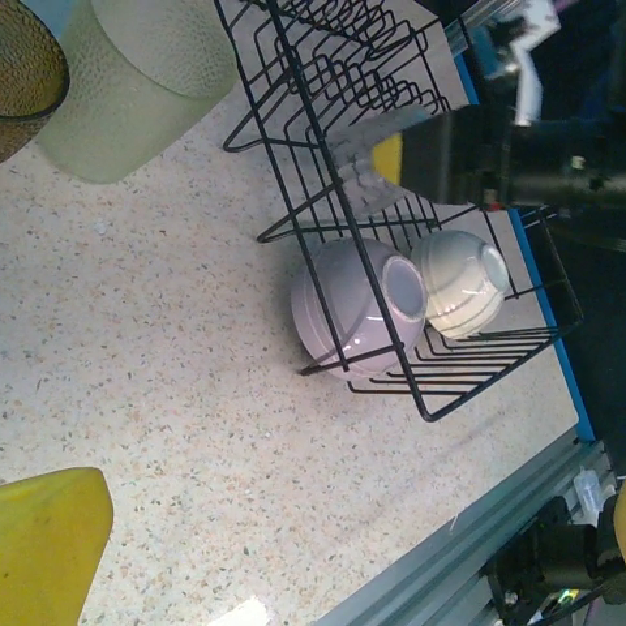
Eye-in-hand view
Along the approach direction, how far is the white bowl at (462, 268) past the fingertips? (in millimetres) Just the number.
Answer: 381
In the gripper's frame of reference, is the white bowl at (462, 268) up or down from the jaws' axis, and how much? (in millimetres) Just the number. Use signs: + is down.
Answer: 108
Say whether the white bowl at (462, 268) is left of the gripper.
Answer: No.
